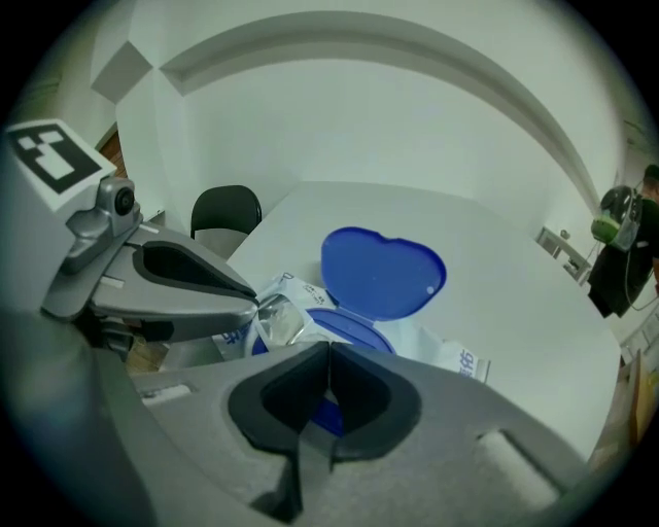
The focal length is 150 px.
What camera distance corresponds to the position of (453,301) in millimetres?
159

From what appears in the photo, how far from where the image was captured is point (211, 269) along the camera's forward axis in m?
0.103

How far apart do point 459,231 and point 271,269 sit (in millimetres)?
419

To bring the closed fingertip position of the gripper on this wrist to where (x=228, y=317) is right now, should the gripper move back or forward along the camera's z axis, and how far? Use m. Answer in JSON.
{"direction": "back", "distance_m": 0.020}

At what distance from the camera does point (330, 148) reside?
1.907 feet

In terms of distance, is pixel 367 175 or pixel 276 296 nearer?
pixel 276 296

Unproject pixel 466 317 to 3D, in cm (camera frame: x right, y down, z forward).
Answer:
(15.3, 6.2, 13.9)

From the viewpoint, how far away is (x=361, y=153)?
59.2 cm

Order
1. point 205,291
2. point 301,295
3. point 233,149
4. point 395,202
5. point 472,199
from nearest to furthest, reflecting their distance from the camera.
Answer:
point 205,291 → point 301,295 → point 395,202 → point 233,149 → point 472,199

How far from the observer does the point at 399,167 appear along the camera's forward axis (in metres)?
0.618

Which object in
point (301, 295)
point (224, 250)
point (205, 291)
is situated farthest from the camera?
point (224, 250)

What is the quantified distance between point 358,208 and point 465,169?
2.413 feet

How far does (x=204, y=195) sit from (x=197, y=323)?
2.471 ft

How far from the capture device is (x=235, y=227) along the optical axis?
54.7cm

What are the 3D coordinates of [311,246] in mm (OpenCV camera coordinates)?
(-34, -26, 243)

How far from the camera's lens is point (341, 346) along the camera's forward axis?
98mm

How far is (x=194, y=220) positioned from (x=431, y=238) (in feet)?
2.956

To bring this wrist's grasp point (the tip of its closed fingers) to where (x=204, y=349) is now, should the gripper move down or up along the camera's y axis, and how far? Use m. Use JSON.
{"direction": "down", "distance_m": 0.027}

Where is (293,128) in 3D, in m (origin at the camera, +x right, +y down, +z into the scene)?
(-0.163, -0.569, 0.523)

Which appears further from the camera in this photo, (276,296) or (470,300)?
(470,300)

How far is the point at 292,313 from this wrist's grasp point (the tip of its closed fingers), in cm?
3.3

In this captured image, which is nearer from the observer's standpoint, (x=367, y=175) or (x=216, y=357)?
(x=216, y=357)

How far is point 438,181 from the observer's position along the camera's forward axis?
642 millimetres

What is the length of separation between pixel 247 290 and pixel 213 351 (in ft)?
0.231

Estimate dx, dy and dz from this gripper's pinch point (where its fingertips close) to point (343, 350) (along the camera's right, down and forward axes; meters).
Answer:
(0.014, 0.004, -0.013)

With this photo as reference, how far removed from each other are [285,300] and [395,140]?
770 millimetres

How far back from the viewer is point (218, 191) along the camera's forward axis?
20.84 inches
